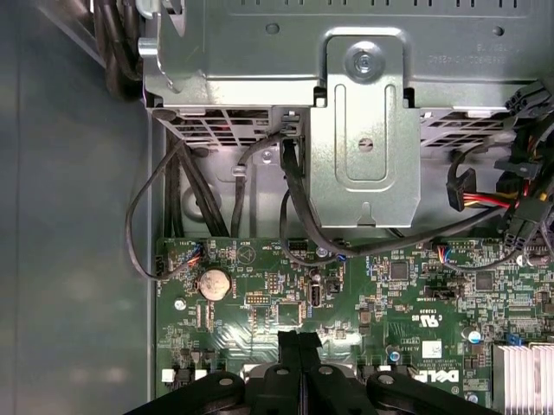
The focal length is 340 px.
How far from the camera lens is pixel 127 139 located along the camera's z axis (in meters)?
0.19

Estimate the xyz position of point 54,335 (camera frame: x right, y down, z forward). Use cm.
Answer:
(-8.5, 4.7, 12.9)

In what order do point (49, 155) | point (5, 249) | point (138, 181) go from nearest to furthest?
point (5, 249) < point (49, 155) < point (138, 181)

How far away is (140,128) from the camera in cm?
21.0

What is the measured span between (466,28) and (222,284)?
18.9 centimetres

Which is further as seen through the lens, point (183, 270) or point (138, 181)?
point (183, 270)

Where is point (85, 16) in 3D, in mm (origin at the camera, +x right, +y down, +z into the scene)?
(-79, -81, 140)

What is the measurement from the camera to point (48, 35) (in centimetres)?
12.6

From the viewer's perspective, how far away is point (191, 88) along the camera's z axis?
15.0cm

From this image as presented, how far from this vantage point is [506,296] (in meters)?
0.23

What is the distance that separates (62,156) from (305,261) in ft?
0.49

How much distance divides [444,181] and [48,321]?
9.65 inches

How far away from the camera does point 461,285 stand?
22.8 cm

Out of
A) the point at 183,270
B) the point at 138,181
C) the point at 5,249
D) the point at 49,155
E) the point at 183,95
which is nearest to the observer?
the point at 5,249

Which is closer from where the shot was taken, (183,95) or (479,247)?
(183,95)

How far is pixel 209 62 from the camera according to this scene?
148 millimetres

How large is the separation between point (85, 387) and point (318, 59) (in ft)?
0.58

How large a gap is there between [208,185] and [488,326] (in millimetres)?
214

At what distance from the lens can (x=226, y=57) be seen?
148mm

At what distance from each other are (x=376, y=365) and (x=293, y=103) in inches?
7.06

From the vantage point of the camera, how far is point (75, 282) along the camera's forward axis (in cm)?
14.3

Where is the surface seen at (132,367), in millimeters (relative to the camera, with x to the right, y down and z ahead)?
(-84, 91, 197)
